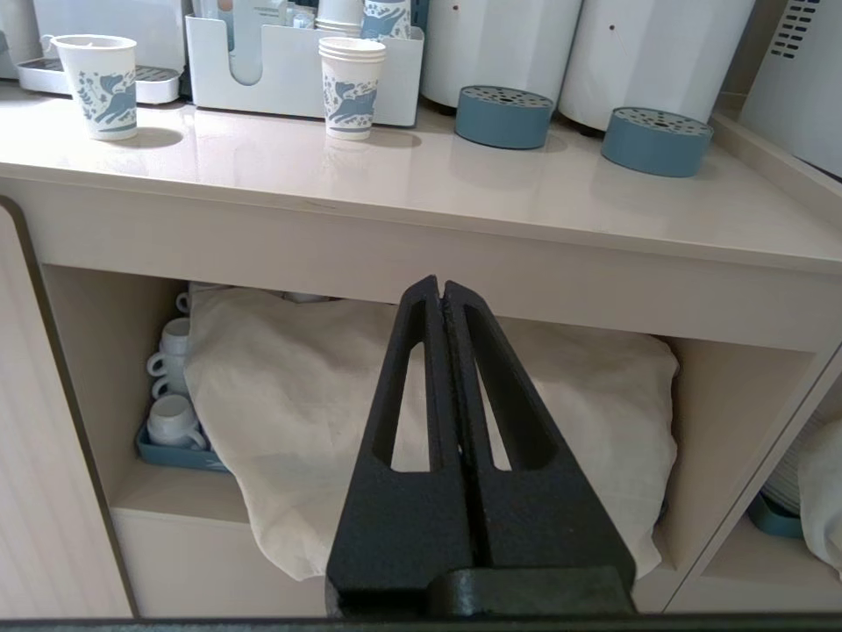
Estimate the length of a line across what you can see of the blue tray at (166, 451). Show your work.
True size: about 12.4 cm
Edge pixels: (136, 439), (213, 471)
Size in the image = sqrt((213 - 136)^2 + (471 - 439)^2) = 83 px
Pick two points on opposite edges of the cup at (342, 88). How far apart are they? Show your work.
True size: about 5.9 cm
Edge pixels: (323, 88), (376, 88)
Size in the image = 376 - 323 = 53 px
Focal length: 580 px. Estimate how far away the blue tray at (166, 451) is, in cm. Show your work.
Depth = focal length * true size / size in the image = 580 * 12.4 / 83 = 86.7 cm
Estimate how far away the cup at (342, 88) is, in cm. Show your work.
Depth = focal length * true size / size in the image = 580 * 5.9 / 53 = 64.6 cm
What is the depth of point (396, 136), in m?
0.703
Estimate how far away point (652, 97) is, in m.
0.732
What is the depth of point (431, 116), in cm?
80.5
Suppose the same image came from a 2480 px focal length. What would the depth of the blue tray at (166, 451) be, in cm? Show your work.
Depth = focal length * true size / size in the image = 2480 * 12.4 / 83 = 370.5 cm
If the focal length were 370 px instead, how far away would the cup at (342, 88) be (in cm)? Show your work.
Depth = focal length * true size / size in the image = 370 * 5.9 / 53 = 41.2 cm
